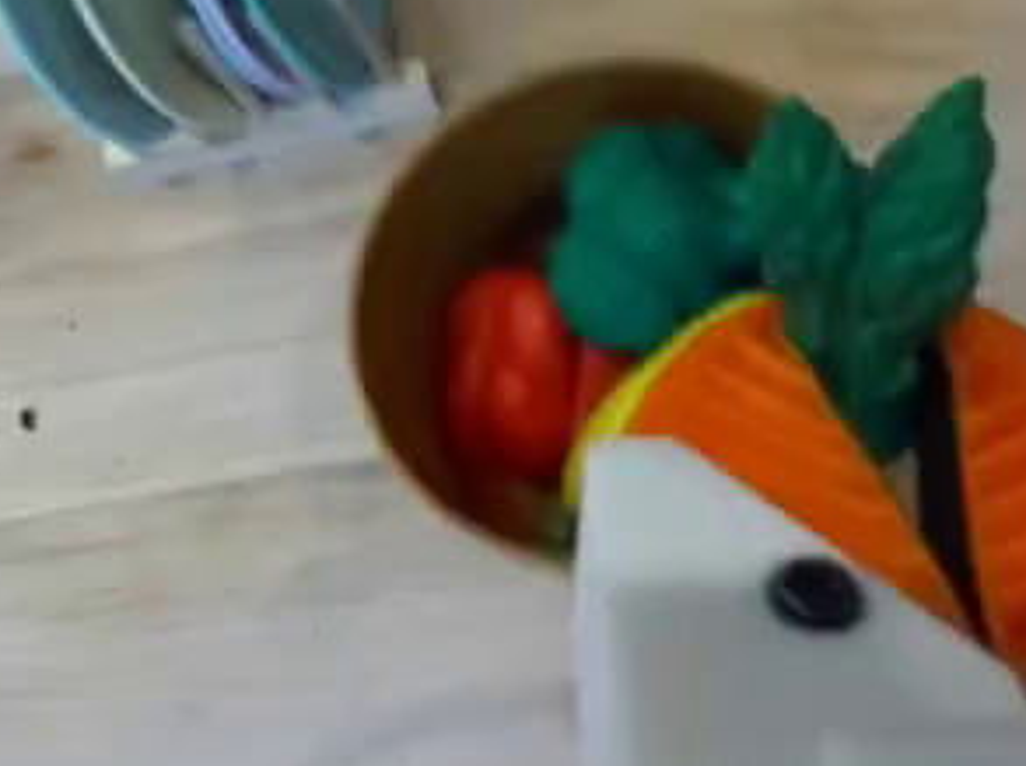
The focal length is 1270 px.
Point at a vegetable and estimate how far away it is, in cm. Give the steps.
Location: (509, 341)
Endpoints: (511, 271), (511, 477)
Span in pixels = 477 − 271 = 206 px
Physical span ≈ 5.9 cm
Distance = focal length × physical span ÷ span in pixels = 1270 × 5.9 ÷ 206 = 36.4 cm
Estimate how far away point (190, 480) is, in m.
0.434
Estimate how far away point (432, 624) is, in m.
0.399
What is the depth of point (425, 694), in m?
0.391
